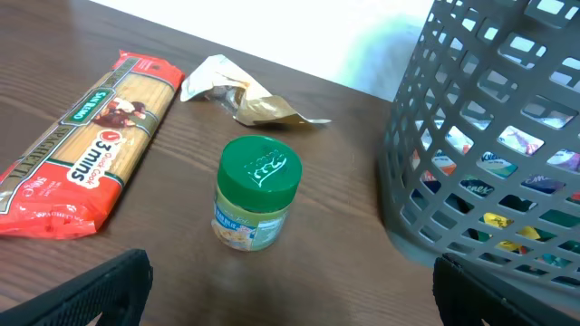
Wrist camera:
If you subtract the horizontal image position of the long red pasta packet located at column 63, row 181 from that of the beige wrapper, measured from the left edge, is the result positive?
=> Yes.
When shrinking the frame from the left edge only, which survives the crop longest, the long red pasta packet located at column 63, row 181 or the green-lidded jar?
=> The green-lidded jar.
